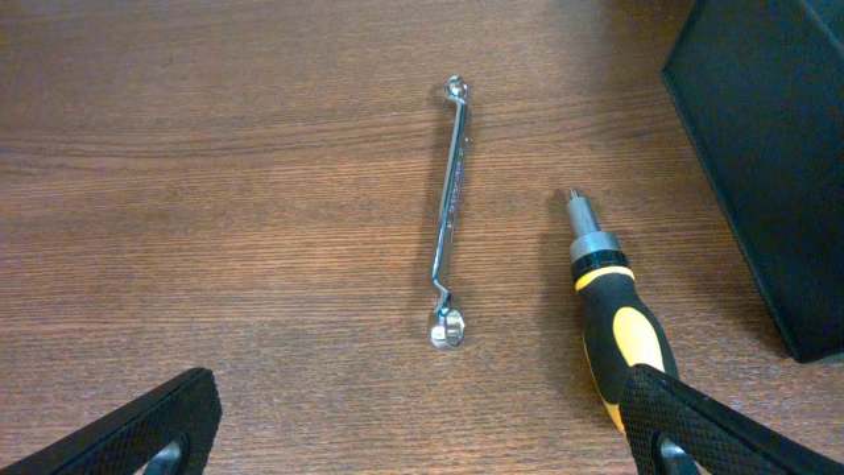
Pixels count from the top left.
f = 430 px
(1) Measuring horizontal pixel position from the image's left edge, is the silver wrench seen at (446, 327) nearer to that edge than the yellow-and-black screwdriver seen at (625, 342)?
Solution: Yes.
(2) Suppose the image is rotated so its right edge becomes the top edge. Would the yellow-and-black screwdriver seen at (625, 342) be above or below the silver wrench seen at (446, 327)?
Solution: Above.
